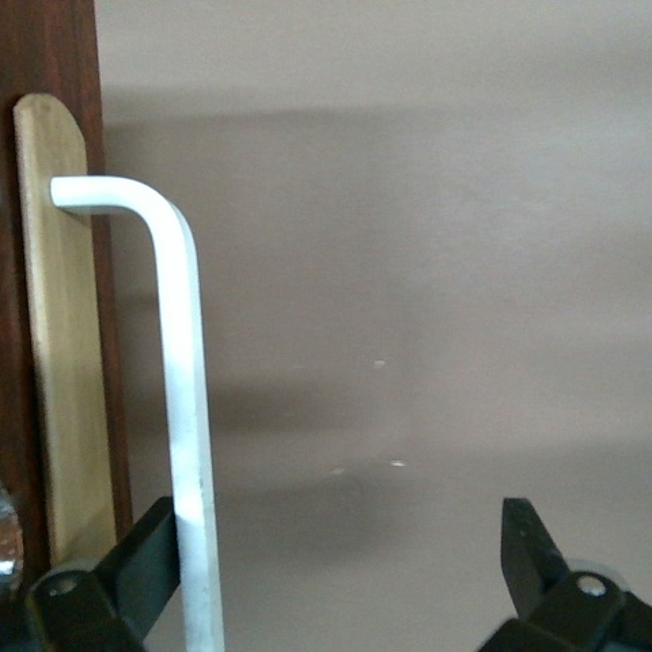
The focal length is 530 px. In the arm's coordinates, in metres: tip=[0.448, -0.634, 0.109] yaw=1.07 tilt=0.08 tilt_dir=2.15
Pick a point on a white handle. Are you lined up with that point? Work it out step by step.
White handle: at (72, 193)
Spot straight below the gripper: (353, 445)
Gap right in the image ≈ -0.068 m
Gap up in the image ≈ 0.100 m
Image right, in the arm's axes = (cos(yaw), sin(yaw)) = (cos(1.07), sin(1.07)) = (0.480, 0.877)
Image up, in the arm's axes = (-sin(yaw), cos(yaw)) = (-0.877, 0.480)
Move = gap right · image right + gap up · image up = -0.068 · (0.480, 0.877) + 0.100 · (-0.877, 0.480) = (-0.120, -0.012) m
New position = tip + move = (0.448, -0.634) + (-0.120, -0.012) = (0.328, -0.646) m
Distance to move = √((-0.120)² + (-0.012)²) = 0.121 m
Lined up (within 0.02 m)? 0.121 ≥ 0.02, so no
